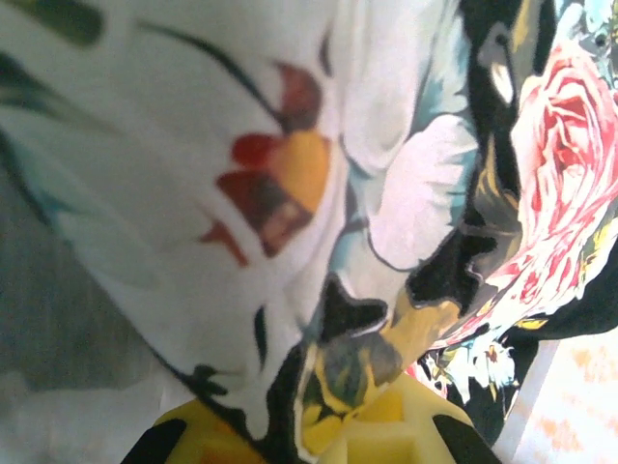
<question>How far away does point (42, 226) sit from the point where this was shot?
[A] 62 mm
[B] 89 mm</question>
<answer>[A]</answer>
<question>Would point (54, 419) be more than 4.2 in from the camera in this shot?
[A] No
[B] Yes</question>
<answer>[A]</answer>
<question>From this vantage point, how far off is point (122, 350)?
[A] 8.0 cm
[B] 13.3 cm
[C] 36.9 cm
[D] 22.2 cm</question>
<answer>[A]</answer>
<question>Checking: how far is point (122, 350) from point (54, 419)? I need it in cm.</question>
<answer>1.8 cm</answer>
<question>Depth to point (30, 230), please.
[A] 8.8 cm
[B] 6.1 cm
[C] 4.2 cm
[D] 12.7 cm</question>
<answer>[B]</answer>
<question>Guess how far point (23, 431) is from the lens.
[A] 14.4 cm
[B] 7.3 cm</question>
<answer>[B]</answer>
